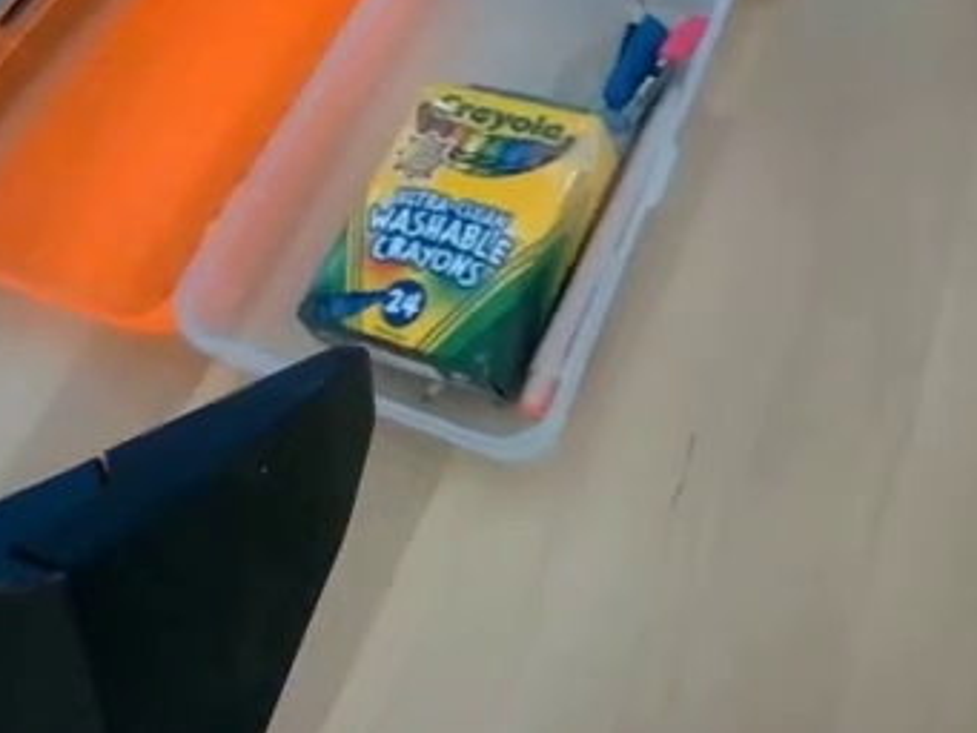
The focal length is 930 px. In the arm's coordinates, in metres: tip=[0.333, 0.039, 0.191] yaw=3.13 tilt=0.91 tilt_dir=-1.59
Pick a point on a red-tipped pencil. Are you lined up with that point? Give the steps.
Red-tipped pencil: pixel (680, 38)
Going straight down, the gripper lands at: (665, 657)
Error right in the picture ≈ 0.010 m
Error up in the picture ≈ 0.216 m
Picture right, in the arm's axes = (cos(yaw), sin(yaw)) = (cos(3.13), sin(3.13)) = (-1.000, 0.012)
Picture up, in the arm's axes = (-sin(yaw), cos(yaw)) = (-0.012, -1.000)
Move = error right * picture right + error up * picture up = 0.010 * (-1.000, 0.012) + 0.216 * (-0.012, -1.000) = (-0.013, -0.216) m
Target = tip + move = (0.333, 0.039) + (-0.013, -0.216) = (0.320, -0.177) m
Length of the move = sqrt((-0.013)^2 + (-0.216)^2) = 0.216 m
Lined up (within 0.02 m)? 0.216 >= 0.02, so no
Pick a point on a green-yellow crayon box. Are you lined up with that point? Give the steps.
Green-yellow crayon box: pixel (456, 233)
Going straight down, the gripper lands at: (665, 657)
Error right in the picture ≈ -0.066 m
Error up in the picture ≈ 0.122 m
Picture right, in the arm's axes = (cos(yaw), sin(yaw)) = (cos(3.13), sin(3.13)) = (-1.000, 0.012)
Picture up, in the arm's axes = (-sin(yaw), cos(yaw)) = (-0.012, -1.000)
Move = error right * picture right + error up * picture up = -0.066 * (-1.000, 0.012) + 0.122 * (-0.012, -1.000) = (0.065, -0.123) m
Target = tip + move = (0.333, 0.039) + (0.065, -0.123) = (0.398, -0.084) m
Length of the move = sqrt(0.065^2 + (-0.123)^2) = 0.139 m
Lined up (within 0.02 m)? 0.139 >= 0.02, so no
